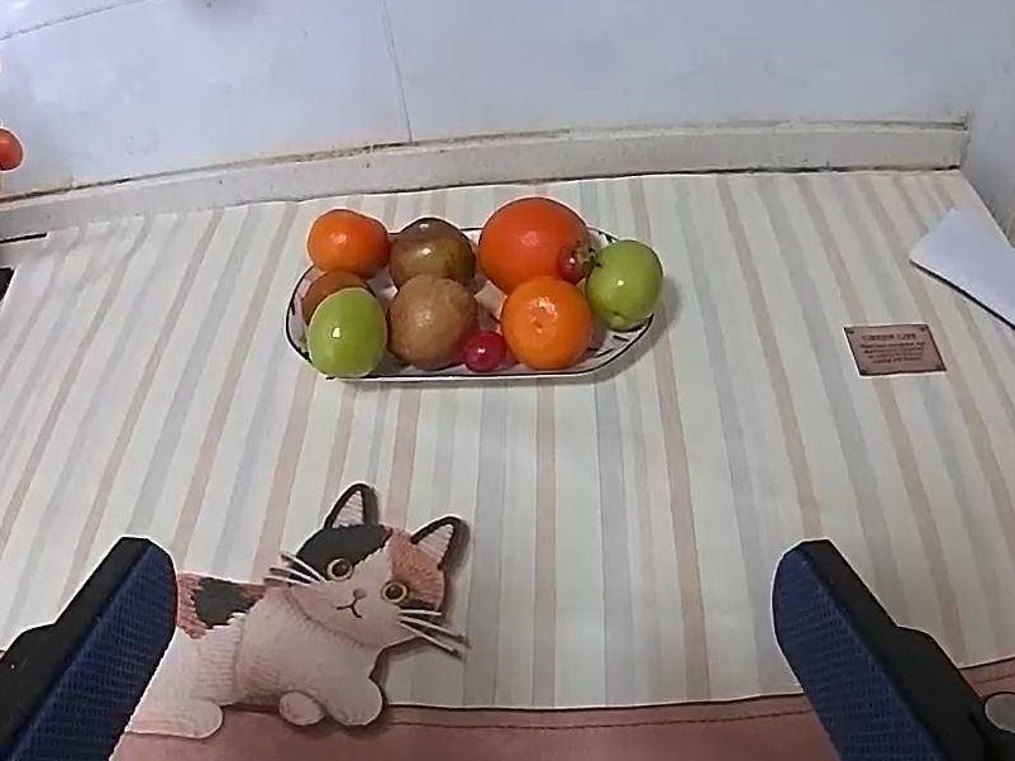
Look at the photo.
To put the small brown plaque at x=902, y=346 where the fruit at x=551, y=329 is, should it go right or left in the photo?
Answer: Left.
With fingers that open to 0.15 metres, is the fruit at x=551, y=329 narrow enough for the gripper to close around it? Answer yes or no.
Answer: Yes.
